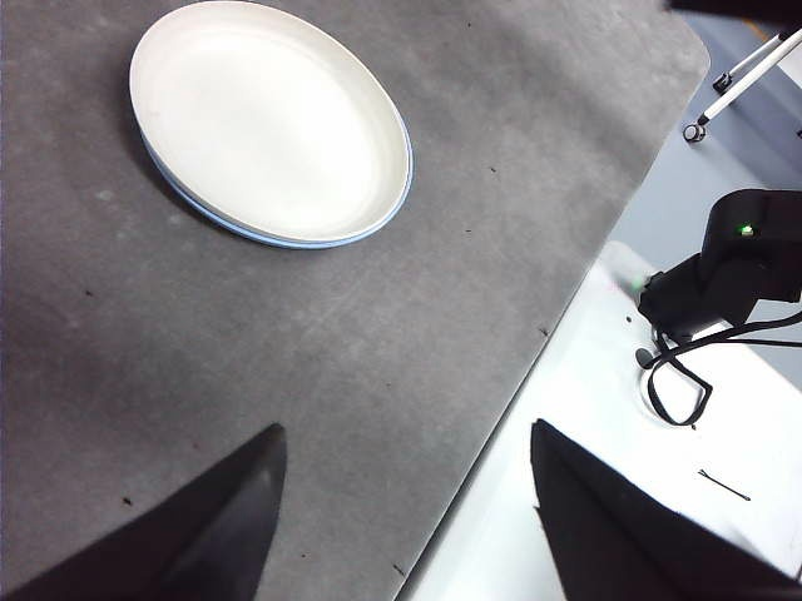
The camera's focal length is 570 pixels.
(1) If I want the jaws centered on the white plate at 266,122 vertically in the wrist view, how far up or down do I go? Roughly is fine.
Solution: 0.05 meters up.
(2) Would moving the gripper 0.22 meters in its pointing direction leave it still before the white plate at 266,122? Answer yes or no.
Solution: Yes.
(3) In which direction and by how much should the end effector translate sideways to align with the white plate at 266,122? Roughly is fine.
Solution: 0.11 meters left.
